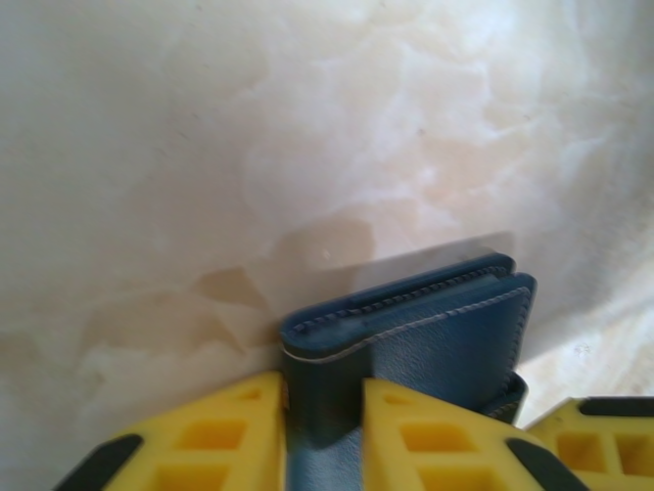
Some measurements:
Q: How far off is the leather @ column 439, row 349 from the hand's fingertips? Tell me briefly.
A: From the fingertips, the distance to the leather @ column 439, row 349 comes to 30 millimetres.
